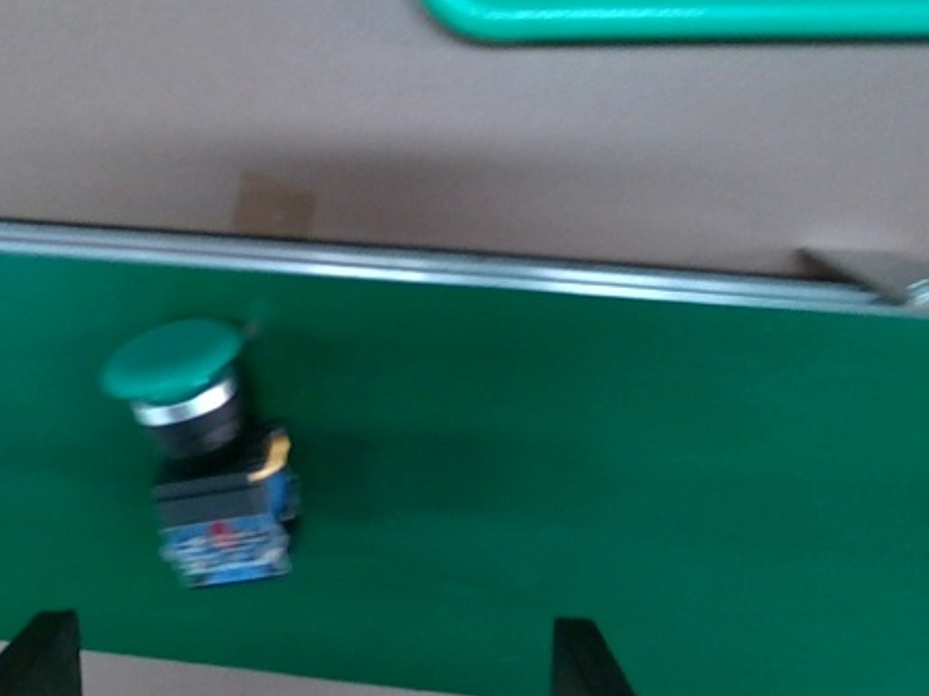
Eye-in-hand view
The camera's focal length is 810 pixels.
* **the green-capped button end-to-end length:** 4 centimetres
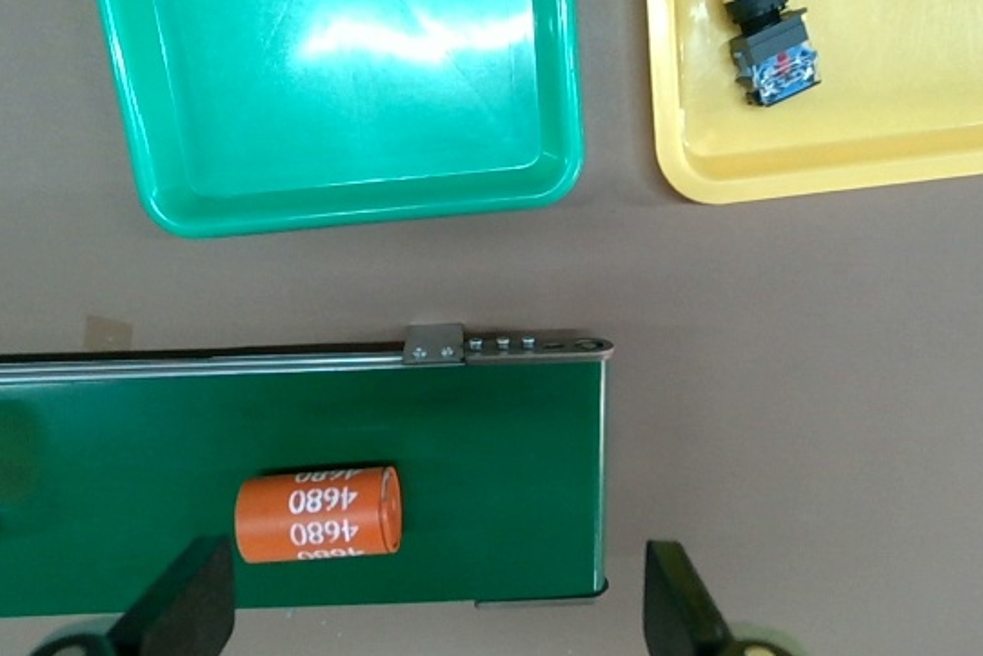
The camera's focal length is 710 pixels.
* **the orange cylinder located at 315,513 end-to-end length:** 9 centimetres
